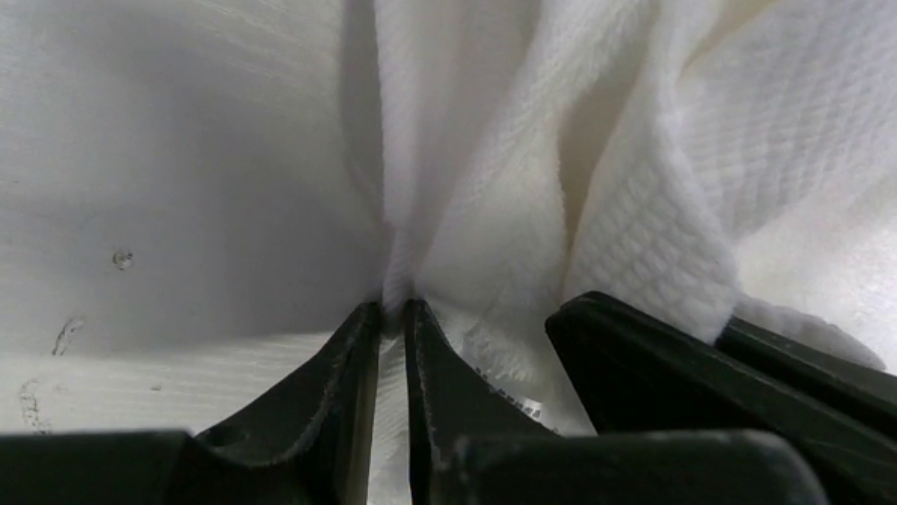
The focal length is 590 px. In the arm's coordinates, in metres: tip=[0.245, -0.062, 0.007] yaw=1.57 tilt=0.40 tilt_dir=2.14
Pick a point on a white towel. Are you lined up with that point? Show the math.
White towel: pixel (636, 38)
Going straight down, the gripper lands at: (392, 306)
Offset right in the image ~ 0.053 m
Offset up in the image ~ 0.065 m
Image right, in the arm's axes = (cos(yaw), sin(yaw)) = (cos(1.57), sin(1.57)) = (0.001, 1.000)
Image up, in the arm's axes = (-sin(yaw), cos(yaw)) = (-1.000, 0.001)
Move = offset right * image right + offset up * image up = 0.053 * (0.001, 1.000) + 0.065 * (-1.000, 0.001) = (-0.065, 0.053) m
New position = tip + move = (0.245, -0.062) + (-0.065, 0.053) = (0.180, -0.009) m
Distance to move = sqrt((-0.065)**2 + 0.053**2) = 0.084 m
Lined up (within 0.02 m)? 0.084 >= 0.02, so no
